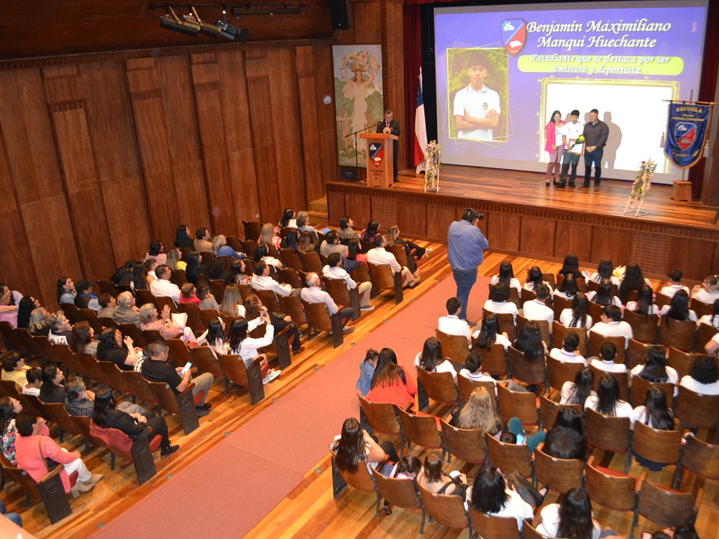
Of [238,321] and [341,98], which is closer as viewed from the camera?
[238,321]

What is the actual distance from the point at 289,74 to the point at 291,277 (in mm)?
5747

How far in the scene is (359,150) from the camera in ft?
44.9

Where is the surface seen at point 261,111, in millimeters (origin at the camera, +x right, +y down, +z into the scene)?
(-1901, -3087, 12265)

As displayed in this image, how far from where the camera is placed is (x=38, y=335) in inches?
289

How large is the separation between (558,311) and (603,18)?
6089 millimetres

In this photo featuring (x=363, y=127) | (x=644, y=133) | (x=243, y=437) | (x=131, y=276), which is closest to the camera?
(x=243, y=437)

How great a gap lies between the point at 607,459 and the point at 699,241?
4.87 m

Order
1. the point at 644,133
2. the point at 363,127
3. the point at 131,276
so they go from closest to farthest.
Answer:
the point at 131,276 → the point at 644,133 → the point at 363,127

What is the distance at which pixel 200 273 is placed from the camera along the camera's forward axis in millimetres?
8746

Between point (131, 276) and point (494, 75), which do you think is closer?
point (131, 276)

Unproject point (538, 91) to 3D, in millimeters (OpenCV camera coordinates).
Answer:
(3356, -3326, 11691)

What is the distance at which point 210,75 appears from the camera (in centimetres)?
1114

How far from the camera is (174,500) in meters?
5.49

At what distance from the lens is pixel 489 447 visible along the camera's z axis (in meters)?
5.05

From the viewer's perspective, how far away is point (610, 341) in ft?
20.3

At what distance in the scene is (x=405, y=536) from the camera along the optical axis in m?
4.89

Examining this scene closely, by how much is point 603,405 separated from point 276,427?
3.17 m

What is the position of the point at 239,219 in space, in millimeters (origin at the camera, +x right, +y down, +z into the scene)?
(-2333, -967, 12217)

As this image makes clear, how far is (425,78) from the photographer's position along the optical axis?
13.1 meters

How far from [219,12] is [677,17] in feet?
24.1

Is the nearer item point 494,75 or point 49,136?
point 49,136

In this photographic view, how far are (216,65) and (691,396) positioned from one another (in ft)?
30.5
